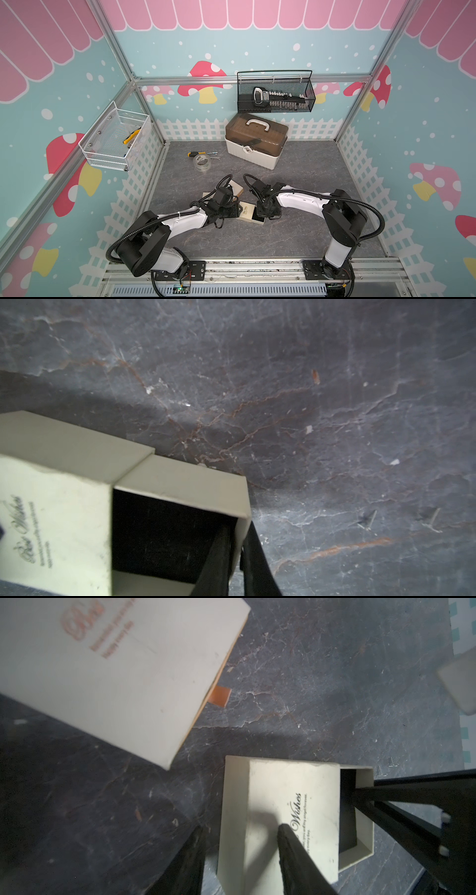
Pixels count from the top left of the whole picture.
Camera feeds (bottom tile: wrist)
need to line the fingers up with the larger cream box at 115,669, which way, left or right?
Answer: Relative to my fingers, the larger cream box at 115,669 is on my left.
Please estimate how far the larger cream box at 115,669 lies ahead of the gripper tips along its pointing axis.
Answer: Along where the gripper points, the separation between its tips and the larger cream box at 115,669 is 0.6 cm.
